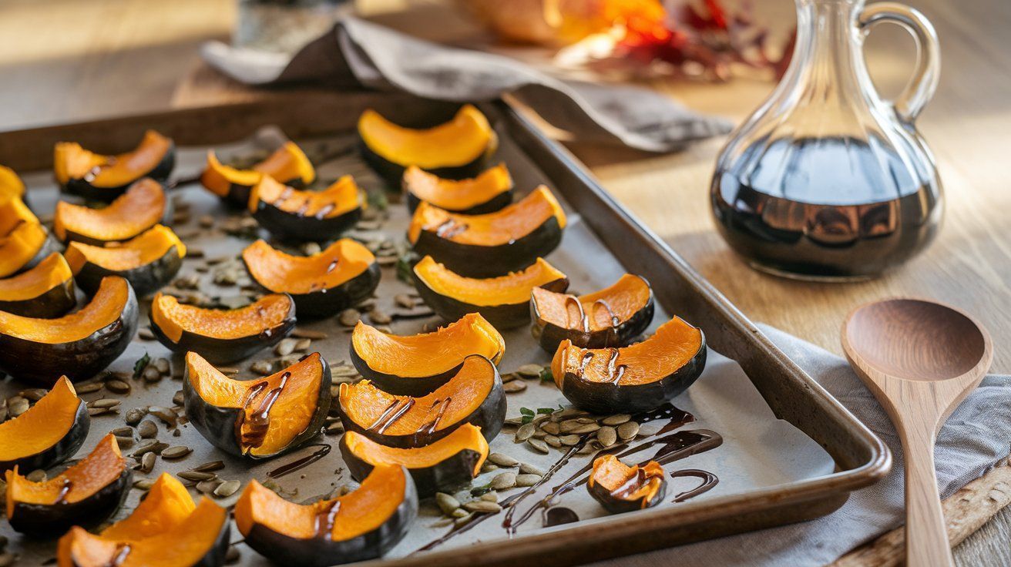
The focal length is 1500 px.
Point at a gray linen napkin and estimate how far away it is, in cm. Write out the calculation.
Location: (472, 82)
Edge pixels: (205, 45), (727, 130)
Apparent size = sqrt((727 - 205)^2 + (130 - 45)^2) = 529 px
Real size ≈ 39.4 cm
Depth = focal length * real size / apparent size = 1500 * 39.4 / 529 = 111.7 cm
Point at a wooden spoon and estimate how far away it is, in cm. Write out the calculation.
Location: (919, 394)
Edge pixels: (911, 299), (932, 564)
Apparent size = sqrt((932 - 911)^2 + (564 - 299)^2) = 266 px
Real size ≈ 13.3 cm
Depth = focal length * real size / apparent size = 1500 * 13.3 / 266 = 75.0 cm
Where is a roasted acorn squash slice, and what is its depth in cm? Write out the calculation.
Location: (427, 409)
Edge pixels: (342, 421), (504, 395)
Apparent size = sqrt((504 - 342)^2 + (421 - 395)^2) = 164 px
Real size ≈ 7.8 cm
Depth = focal length * real size / apparent size = 1500 * 7.8 / 164 = 71.3 cm
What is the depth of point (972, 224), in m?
0.958
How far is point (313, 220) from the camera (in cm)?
94.6
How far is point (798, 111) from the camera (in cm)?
85.8
